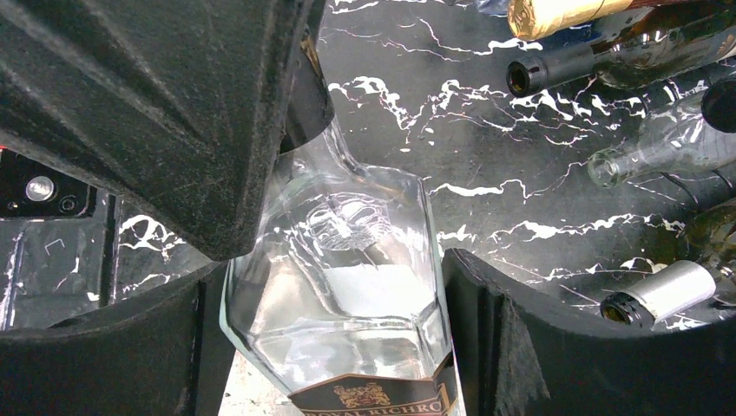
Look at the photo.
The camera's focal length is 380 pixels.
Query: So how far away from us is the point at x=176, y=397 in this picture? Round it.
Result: Approx. 0.09 m.
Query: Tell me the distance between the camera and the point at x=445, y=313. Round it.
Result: Approx. 0.11 m.
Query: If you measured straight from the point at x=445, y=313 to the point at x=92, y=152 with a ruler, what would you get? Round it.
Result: Approx. 0.09 m.
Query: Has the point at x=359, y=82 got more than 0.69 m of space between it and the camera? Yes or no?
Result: No.
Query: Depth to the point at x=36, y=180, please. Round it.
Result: Approx. 0.30 m.
